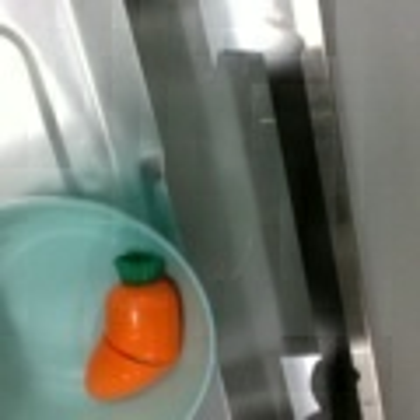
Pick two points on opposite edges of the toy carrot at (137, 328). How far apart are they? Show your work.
Physical size ≈ 3.3 cm
Endpoints: (107, 320), (178, 340)
Apparent size = √((178 - 107)² + (340 - 320)²) = 74 px
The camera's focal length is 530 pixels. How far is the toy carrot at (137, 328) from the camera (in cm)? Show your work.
Distance = focal length · physical size / apparent size = 530 · 3.3 / 74 = 23.6 cm
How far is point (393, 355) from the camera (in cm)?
32.0
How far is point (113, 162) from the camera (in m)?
0.247
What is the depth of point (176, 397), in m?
0.246
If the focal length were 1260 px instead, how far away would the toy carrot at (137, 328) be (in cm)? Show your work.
Distance = focal length · physical size / apparent size = 1260 · 3.3 / 74 = 56.2 cm
